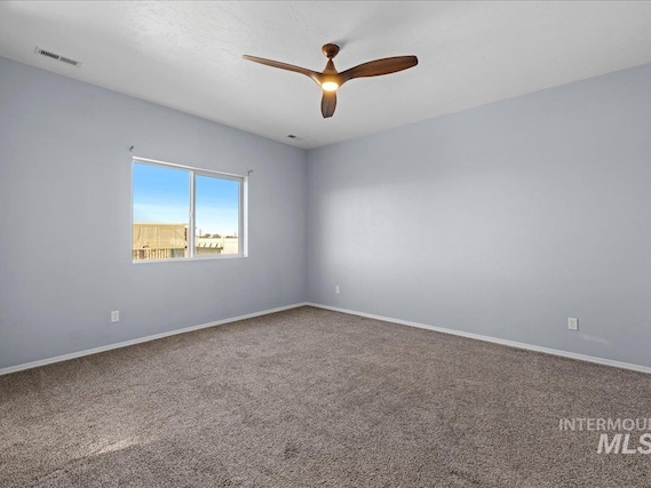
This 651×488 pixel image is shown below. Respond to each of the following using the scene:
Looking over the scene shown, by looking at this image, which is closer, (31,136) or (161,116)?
(31,136)

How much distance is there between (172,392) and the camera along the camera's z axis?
8.24ft

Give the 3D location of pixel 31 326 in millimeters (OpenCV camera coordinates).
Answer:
(-2676, 752, 3031)

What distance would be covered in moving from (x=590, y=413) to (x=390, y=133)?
3790 mm

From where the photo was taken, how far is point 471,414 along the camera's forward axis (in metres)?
2.14

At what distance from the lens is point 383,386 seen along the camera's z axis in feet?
8.43

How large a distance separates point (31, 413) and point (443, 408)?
110 inches

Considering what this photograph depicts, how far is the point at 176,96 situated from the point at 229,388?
10.2 ft

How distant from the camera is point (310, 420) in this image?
6.90 ft

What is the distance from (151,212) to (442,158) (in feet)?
12.1

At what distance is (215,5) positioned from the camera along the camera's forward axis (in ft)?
7.17

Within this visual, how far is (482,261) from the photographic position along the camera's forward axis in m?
3.77

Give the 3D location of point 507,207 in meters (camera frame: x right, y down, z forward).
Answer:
(2.05, -0.41, 3.59)

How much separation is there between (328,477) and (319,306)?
3.93 metres

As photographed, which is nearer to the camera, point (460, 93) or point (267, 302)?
point (460, 93)

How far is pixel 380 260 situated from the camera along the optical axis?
4733 mm

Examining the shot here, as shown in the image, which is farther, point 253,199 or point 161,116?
point 253,199

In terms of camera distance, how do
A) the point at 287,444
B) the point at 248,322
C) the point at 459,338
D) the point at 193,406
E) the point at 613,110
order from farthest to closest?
the point at 248,322, the point at 459,338, the point at 613,110, the point at 193,406, the point at 287,444

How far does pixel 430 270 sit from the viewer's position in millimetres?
4201

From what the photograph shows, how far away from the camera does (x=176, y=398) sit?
242 cm

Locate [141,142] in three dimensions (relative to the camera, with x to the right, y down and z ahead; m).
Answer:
(-2.08, -1.15, 3.74)

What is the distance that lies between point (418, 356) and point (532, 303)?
1.37 meters

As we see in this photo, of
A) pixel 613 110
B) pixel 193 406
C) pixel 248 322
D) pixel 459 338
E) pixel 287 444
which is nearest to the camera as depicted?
pixel 287 444
